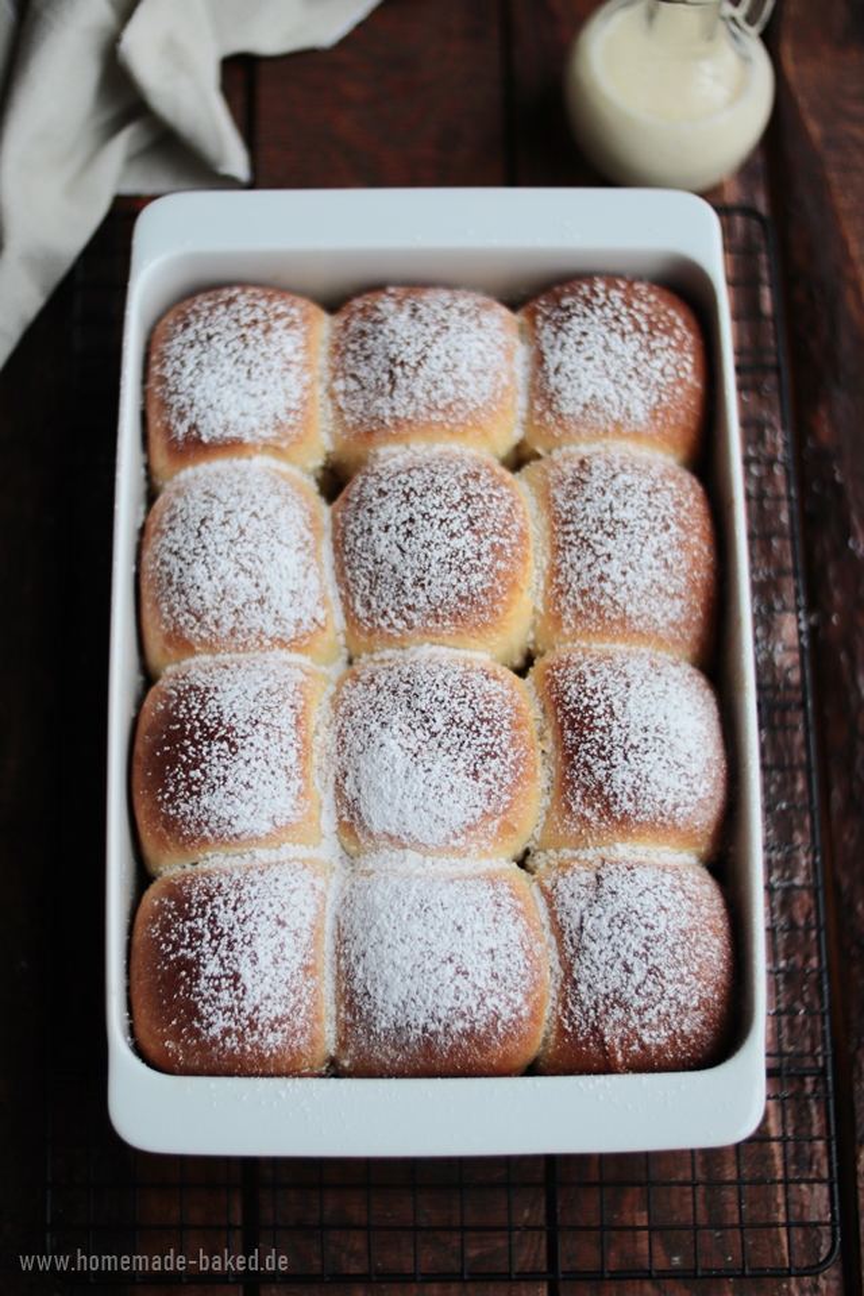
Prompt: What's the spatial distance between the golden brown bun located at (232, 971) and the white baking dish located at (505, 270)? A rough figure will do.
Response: 295 millimeters

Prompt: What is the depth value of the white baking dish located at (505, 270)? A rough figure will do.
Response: 703 millimeters

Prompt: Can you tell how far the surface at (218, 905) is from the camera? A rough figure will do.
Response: 629 millimeters

